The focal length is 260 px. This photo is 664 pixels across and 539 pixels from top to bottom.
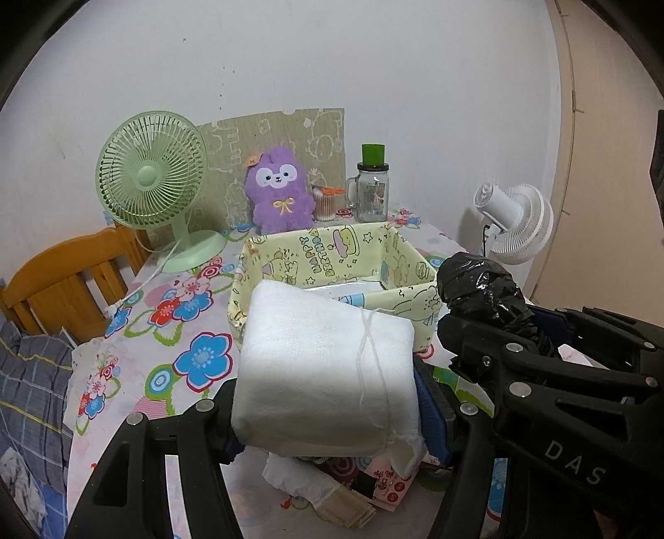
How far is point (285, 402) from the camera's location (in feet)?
0.237

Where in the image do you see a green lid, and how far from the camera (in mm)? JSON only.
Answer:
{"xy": [373, 155], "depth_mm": 491}

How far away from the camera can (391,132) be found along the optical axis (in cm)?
58.5

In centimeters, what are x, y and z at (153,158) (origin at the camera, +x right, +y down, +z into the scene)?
(-28.7, -20.8, 28.8)

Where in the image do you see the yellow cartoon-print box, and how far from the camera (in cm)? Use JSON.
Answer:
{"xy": [332, 253], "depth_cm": 33.7}

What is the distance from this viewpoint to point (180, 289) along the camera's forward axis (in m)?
0.397

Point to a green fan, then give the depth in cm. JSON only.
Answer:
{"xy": [152, 182], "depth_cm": 30.4}

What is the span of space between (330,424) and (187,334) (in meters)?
0.310

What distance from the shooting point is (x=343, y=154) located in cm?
59.2

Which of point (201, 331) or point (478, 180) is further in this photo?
point (478, 180)

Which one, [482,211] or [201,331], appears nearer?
[201,331]

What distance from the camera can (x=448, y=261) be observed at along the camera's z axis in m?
0.121

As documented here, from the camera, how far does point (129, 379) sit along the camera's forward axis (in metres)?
0.237

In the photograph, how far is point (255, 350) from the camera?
0.082 m

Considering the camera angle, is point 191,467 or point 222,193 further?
point 222,193

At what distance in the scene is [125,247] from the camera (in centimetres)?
48.9

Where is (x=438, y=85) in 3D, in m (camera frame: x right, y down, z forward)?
(0.303, -0.596, 0.520)

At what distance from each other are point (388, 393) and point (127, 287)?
0.811m

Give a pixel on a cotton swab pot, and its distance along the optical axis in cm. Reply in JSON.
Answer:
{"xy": [325, 203], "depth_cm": 57.6}

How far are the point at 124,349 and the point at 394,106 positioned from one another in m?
0.794

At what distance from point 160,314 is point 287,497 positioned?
13.20 inches

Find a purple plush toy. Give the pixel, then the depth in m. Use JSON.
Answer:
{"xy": [280, 192], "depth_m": 0.494}

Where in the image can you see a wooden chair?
[67, 282]
